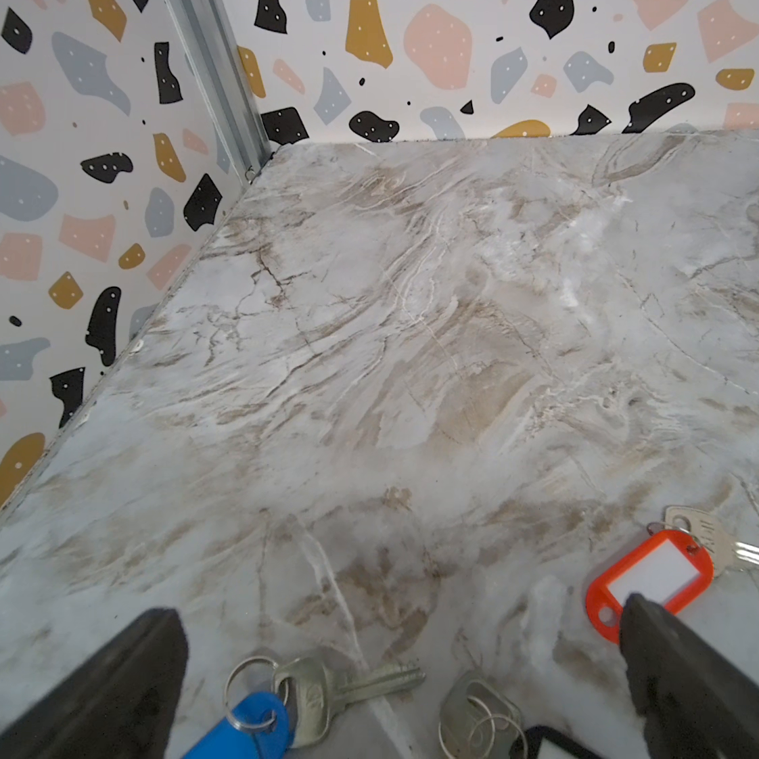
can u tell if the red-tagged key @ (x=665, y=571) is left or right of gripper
Right
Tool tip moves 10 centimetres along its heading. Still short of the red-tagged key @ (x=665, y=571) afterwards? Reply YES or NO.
NO
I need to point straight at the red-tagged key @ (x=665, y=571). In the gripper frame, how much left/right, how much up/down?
Right 9.4 centimetres, then down 4.7 centimetres
